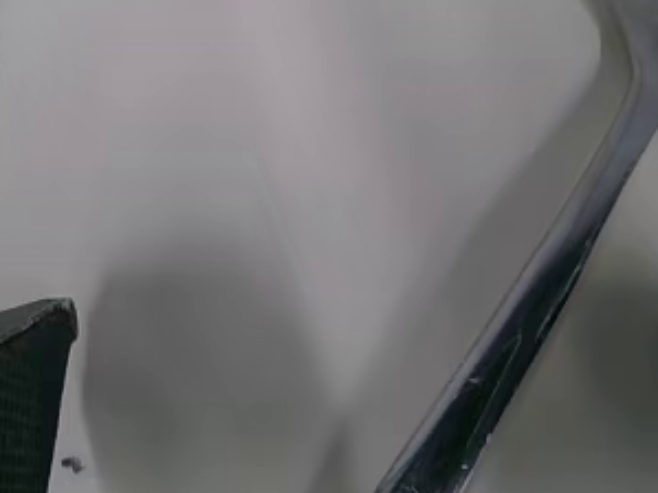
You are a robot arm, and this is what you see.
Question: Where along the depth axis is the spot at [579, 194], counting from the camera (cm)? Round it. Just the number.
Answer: 10

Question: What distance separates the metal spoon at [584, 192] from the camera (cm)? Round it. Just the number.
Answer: 10

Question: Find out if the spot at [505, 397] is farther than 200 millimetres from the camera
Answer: No

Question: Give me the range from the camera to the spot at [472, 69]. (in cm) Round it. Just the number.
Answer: 10

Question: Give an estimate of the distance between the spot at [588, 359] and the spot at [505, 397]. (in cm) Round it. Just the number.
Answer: 1

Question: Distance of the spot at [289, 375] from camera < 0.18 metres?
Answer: Yes

